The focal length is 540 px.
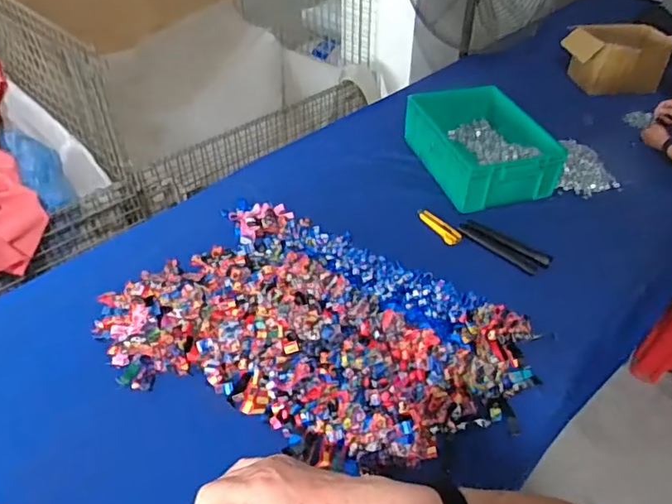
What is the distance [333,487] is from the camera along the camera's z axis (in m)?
0.42

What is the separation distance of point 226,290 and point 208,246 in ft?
0.55

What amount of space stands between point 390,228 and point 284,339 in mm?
477

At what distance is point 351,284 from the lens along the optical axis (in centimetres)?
119.9

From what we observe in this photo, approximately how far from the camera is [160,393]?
3.351 feet

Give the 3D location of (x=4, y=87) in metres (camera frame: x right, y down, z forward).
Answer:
(-1.254, -0.629, 2.187)

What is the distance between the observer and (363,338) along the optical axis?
108.4 cm

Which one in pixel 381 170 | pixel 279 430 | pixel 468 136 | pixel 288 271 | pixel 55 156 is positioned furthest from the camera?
pixel 55 156

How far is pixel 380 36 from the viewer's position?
237.3 centimetres

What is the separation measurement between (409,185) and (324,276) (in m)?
0.36

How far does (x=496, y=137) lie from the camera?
1620mm

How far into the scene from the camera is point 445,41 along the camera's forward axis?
2.16 metres

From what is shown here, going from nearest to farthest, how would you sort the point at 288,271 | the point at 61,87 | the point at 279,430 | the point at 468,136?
the point at 279,430
the point at 288,271
the point at 468,136
the point at 61,87

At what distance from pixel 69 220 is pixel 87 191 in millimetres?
138

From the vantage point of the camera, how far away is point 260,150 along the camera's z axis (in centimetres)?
225.8

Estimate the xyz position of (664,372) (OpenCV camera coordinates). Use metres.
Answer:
(1.219, 0.447, 1.912)

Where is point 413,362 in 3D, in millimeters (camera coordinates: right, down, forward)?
(150, 213, 1037)

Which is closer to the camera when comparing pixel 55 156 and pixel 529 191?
pixel 529 191

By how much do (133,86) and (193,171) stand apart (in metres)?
0.72

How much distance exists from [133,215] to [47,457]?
3.793 feet

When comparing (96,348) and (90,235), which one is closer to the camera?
(96,348)

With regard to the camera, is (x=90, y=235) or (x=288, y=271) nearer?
(x=288, y=271)

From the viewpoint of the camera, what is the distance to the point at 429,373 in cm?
102.1
